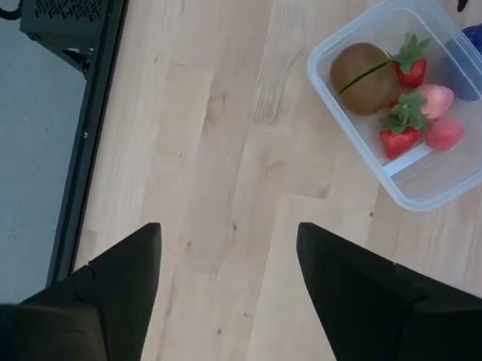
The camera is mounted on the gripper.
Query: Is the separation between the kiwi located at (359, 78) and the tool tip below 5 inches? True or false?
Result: False.
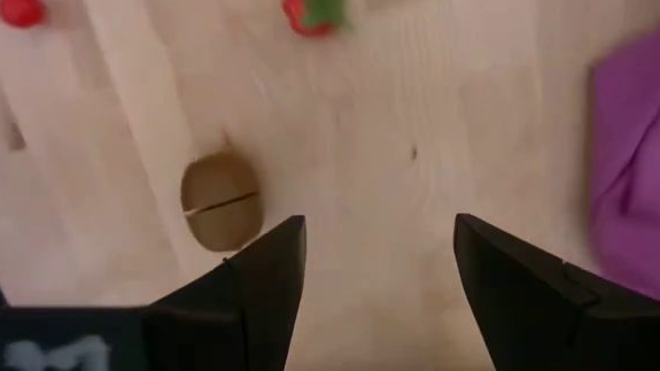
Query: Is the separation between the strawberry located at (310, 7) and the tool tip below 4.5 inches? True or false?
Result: False.
